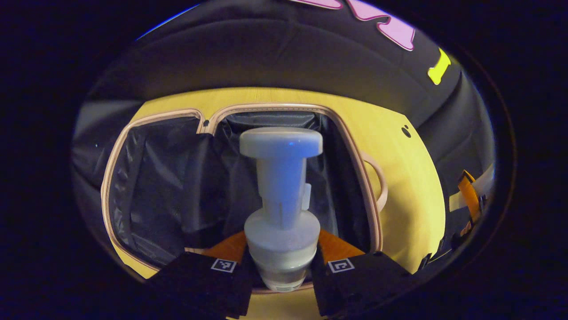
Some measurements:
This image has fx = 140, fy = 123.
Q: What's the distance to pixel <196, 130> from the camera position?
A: roughly 0.200 meters
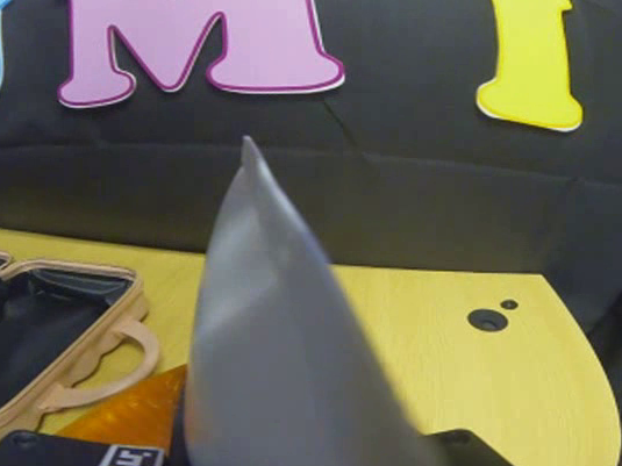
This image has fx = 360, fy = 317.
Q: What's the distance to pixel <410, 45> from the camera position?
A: roughly 0.328 meters
